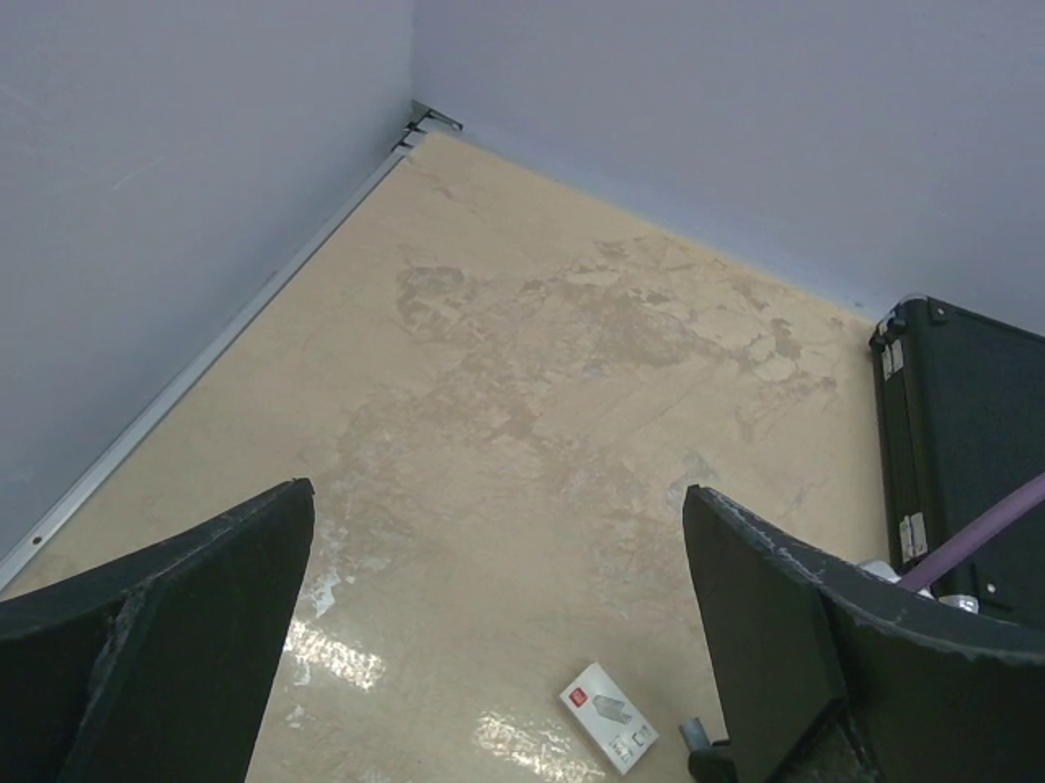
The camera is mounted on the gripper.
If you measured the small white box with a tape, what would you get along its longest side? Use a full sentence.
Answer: Along its longest axis, the small white box measures 5.3 centimetres.
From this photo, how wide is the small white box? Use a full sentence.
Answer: The true width of the small white box is 2.9 centimetres.
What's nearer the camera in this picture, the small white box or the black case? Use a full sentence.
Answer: Of the small white box and the black case, nearest the camera position is the small white box.
